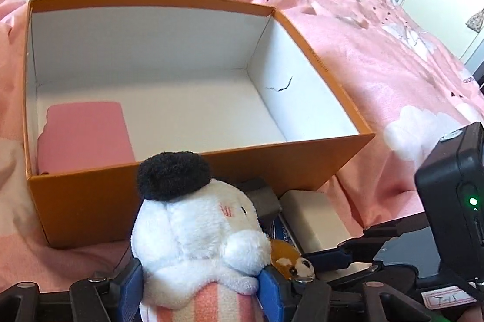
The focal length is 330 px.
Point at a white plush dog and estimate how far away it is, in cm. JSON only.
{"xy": [198, 233], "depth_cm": 13.4}
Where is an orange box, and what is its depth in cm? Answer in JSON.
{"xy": [97, 205], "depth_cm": 20.5}
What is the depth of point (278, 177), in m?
0.274
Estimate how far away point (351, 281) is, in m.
0.173
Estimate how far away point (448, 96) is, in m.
0.526
